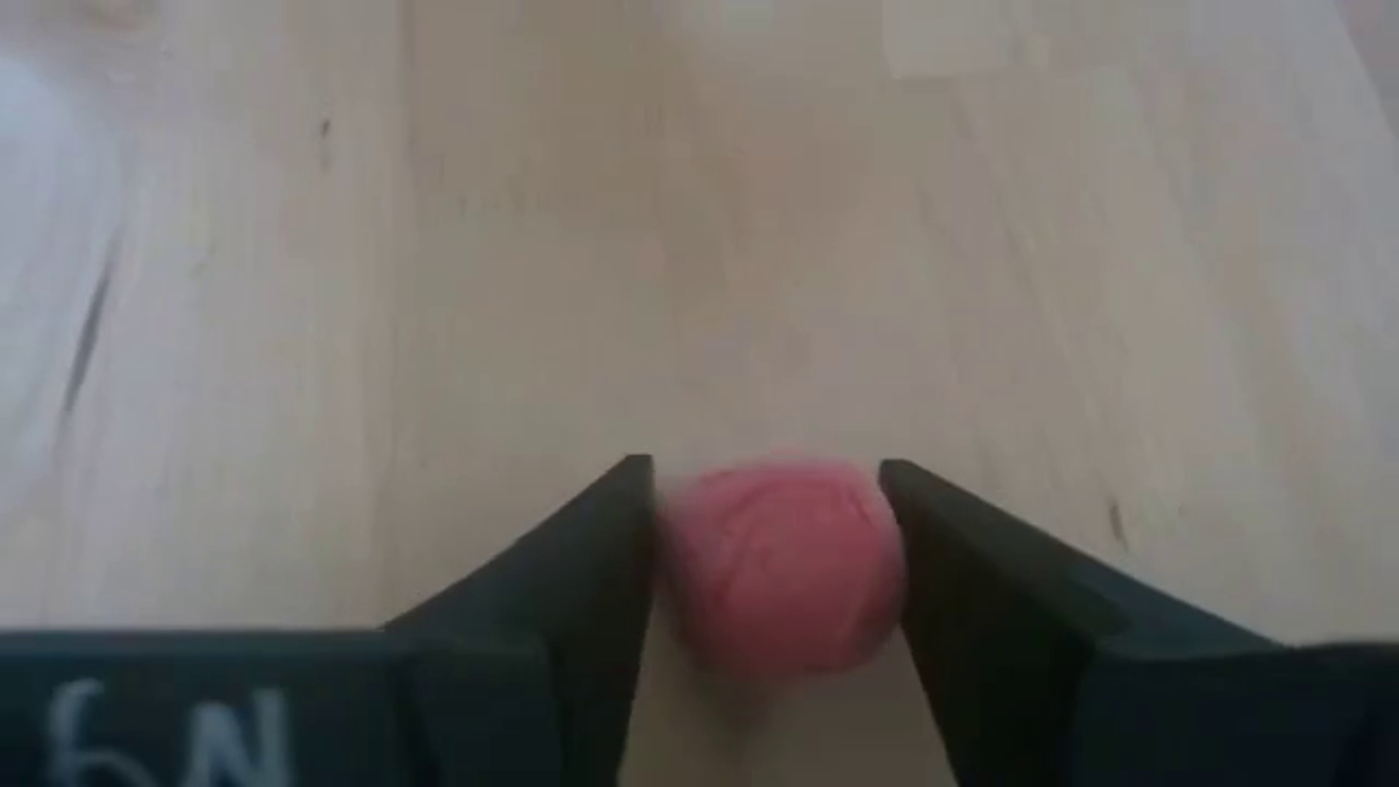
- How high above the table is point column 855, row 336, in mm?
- 0 millimetres
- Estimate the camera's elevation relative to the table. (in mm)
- 109 millimetres
